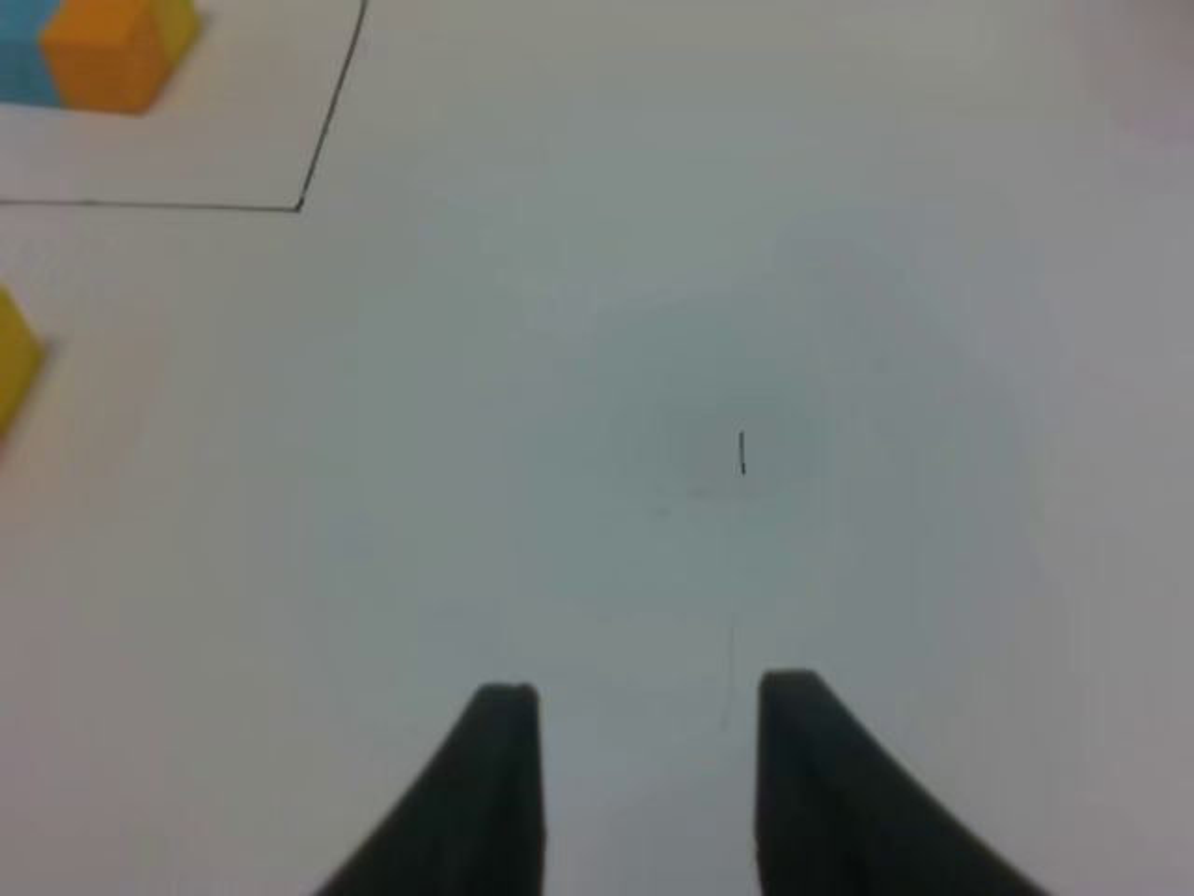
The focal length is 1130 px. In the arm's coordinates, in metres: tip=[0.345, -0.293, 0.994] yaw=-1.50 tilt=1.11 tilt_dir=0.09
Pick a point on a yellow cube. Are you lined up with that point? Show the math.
Yellow cube: at (19, 344)
Where the gripper would land if it went straight down: below the picture
Gap right in the picture ≈ -0.225 m
Gap up in the picture ≈ 0.273 m
Picture right, in the arm's axes = (cos(yaw), sin(yaw)) = (cos(-1.50), sin(-1.50)) = (0.071, -0.997)
Picture up, in the arm's axes = (-sin(yaw), cos(yaw)) = (0.997, 0.071)
Move = gap right × picture right + gap up × picture up = -0.225 × (0.071, -0.997) + 0.273 × (0.997, 0.071) = (0.256, 0.244) m
Target = tip + move = (0.345, -0.293) + (0.256, 0.244) = (0.601, -0.049) m
Length of the move = √(0.256² + 0.244²) = 0.354 m
Lined up (within 0.02 m)? 0.354 ≥ 0.02, so no
